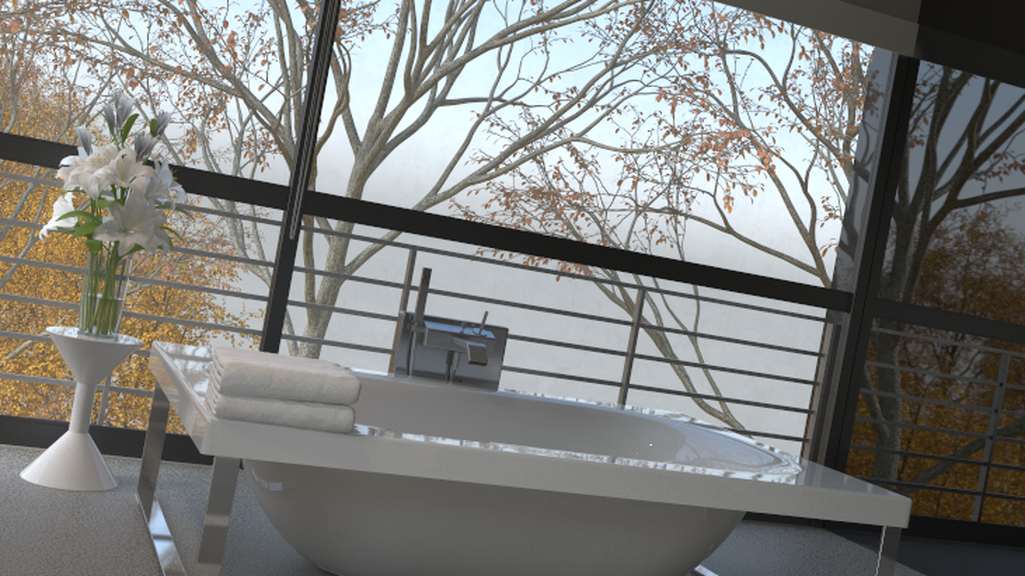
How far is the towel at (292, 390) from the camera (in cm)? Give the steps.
Edges: (208, 380), (357, 399)
Real span: about 35.4 cm
Span in the image = sqrt((357 - 208)^2 + (399 - 380)^2) = 150 px
Focal length: about 1240 px
Distance = focal length * real span / span in the image = 1240 * 35.4 / 150 = 292.6 cm
